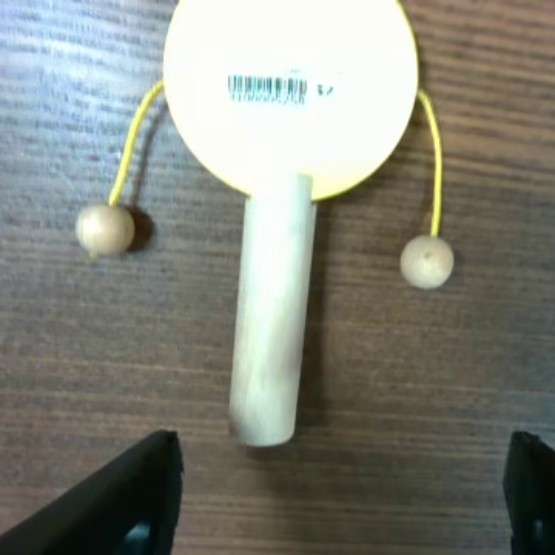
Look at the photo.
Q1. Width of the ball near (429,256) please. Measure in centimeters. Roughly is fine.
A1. roughly 1cm

